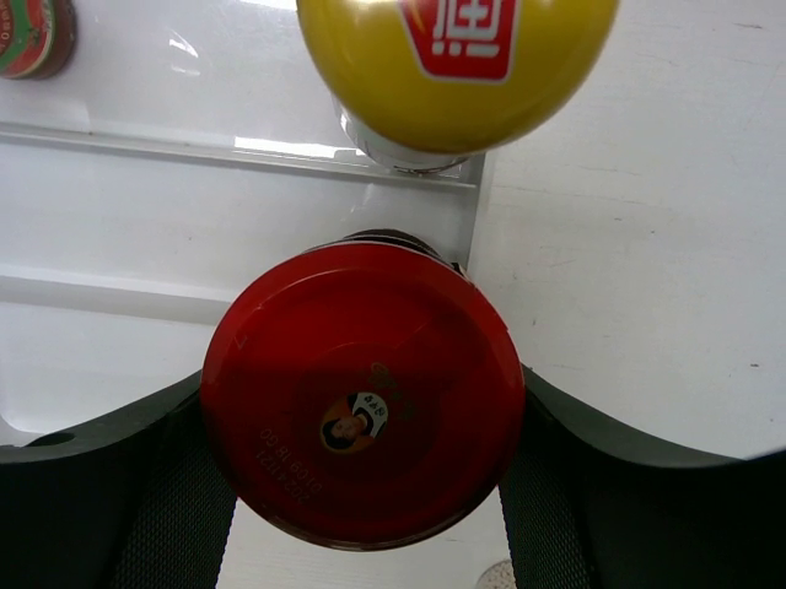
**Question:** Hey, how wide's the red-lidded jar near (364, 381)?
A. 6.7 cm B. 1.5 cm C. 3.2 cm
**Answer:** A

